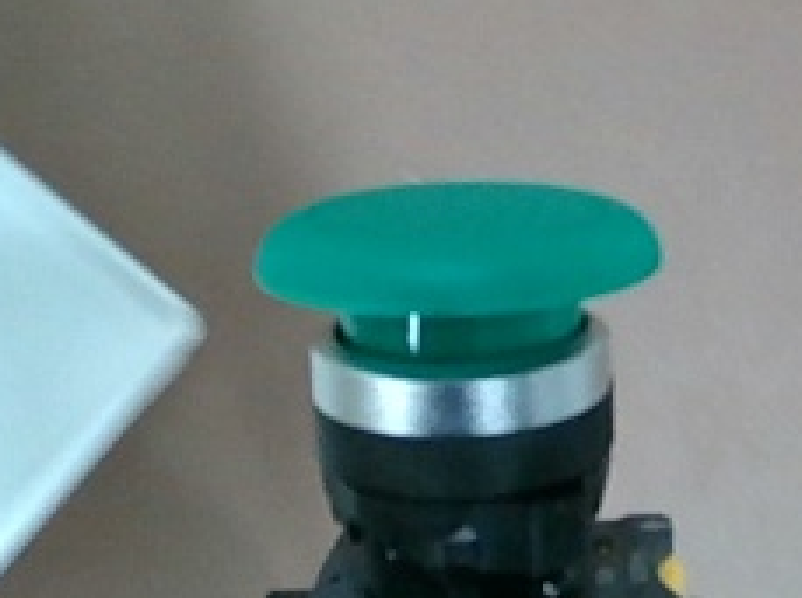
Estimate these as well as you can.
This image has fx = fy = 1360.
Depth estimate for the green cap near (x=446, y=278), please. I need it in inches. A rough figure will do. 5 inches
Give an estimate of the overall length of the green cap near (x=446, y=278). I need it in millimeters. 36 millimeters
